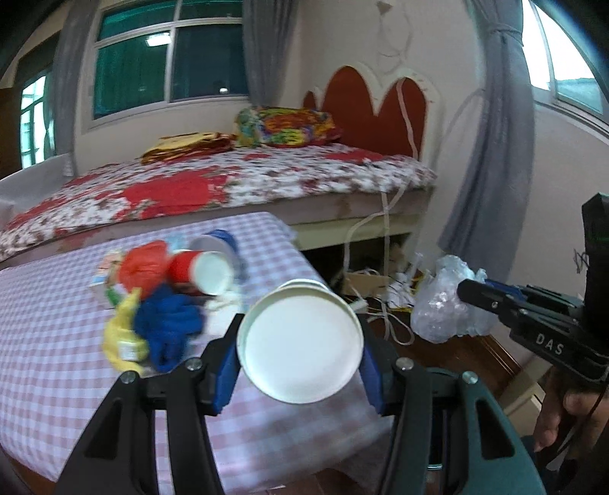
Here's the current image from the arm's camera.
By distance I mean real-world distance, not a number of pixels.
Point column 139, row 112 and point column 319, row 133 are 164.7 centimeters apart.
The distance between the lens and point column 343, row 308 is 9.6 centimeters.
Seen from the camera, point column 319, row 133 lies at a depth of 130.2 centimeters.
The camera's distance to point column 198, row 216 comes out to 55.1 centimeters.
